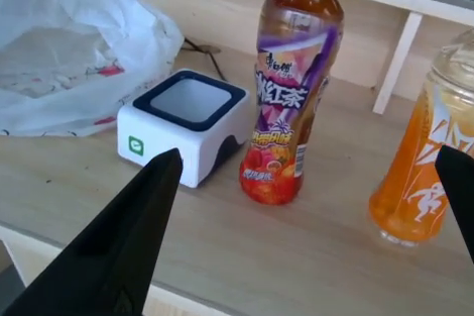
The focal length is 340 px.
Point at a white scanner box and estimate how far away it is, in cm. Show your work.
Position in the image: (189, 115)
Endpoints: (133, 101), (238, 148)
Apparent size = √((238 − 133)² + (148 − 101)²) = 115 px
True size ≈ 11.8 cm
Distance from the camera = focal length × true size / apparent size = 340 × 11.8 / 115 = 34.9 cm
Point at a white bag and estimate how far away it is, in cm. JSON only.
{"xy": [72, 48], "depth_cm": 52.7}
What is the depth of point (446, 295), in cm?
29.7
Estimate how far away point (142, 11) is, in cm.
52.6
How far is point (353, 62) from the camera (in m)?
0.62
